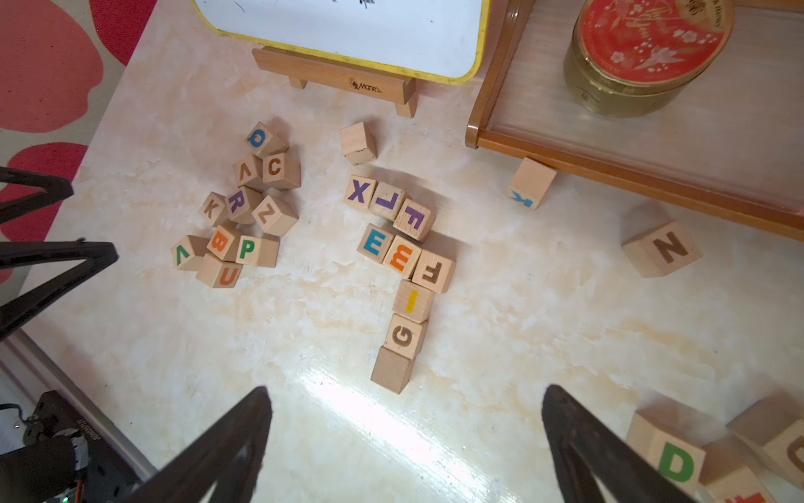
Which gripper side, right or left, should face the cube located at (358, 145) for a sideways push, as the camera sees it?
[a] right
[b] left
b
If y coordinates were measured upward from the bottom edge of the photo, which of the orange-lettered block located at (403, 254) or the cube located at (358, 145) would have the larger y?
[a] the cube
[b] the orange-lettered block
a
